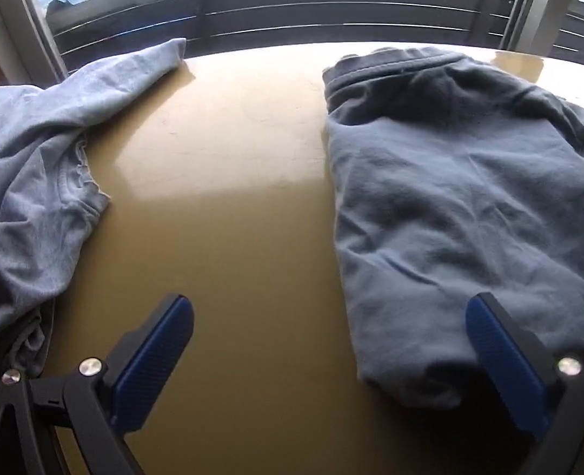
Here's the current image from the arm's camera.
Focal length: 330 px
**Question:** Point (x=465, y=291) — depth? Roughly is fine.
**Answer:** 5 inches.

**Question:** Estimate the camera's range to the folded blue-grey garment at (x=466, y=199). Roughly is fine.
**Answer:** It's 5 inches away.

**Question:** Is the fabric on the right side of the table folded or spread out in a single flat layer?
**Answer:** Folded, with some wrinkles

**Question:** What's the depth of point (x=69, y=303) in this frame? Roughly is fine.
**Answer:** That's 6 inches.

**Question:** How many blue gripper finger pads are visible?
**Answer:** Two

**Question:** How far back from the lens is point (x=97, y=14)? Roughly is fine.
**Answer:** That's 17 inches.

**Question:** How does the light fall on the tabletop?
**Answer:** The far part of the tabletop is bright and glossy, while the nearer part is darker.

